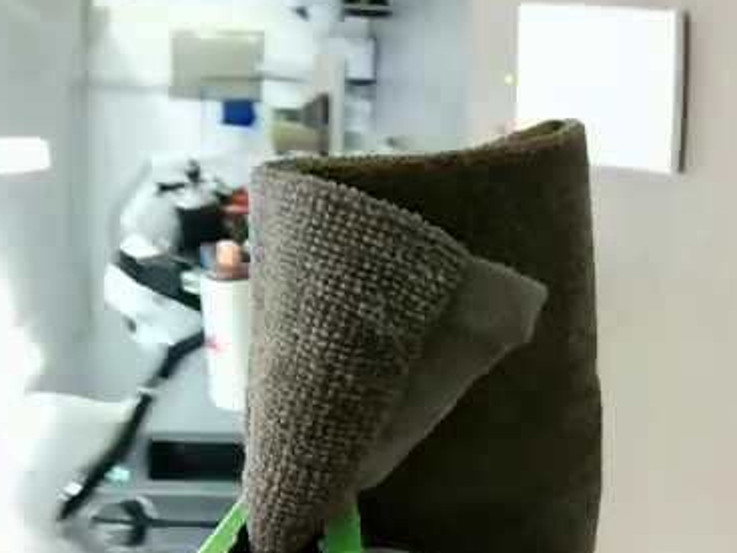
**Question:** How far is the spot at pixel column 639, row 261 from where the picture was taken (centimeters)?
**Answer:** The depth is 50.5 cm.

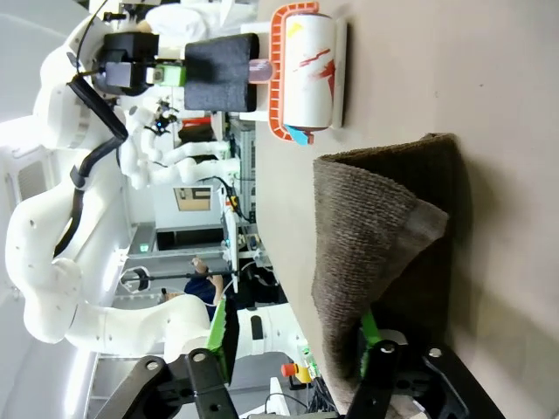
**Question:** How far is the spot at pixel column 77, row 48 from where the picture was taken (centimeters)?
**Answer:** The depth is 31.3 cm.

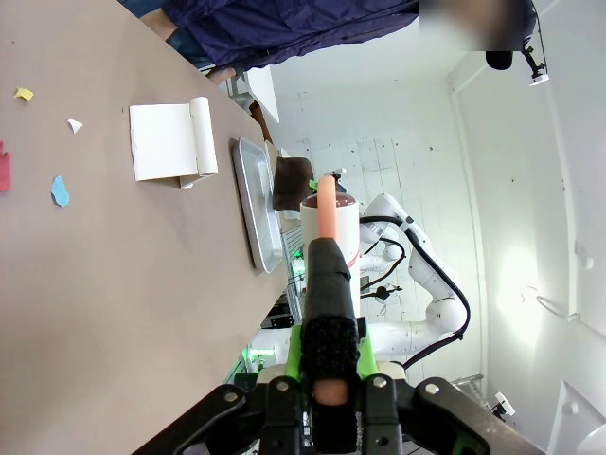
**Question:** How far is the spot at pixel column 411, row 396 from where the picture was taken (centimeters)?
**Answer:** The depth is 9.2 cm.

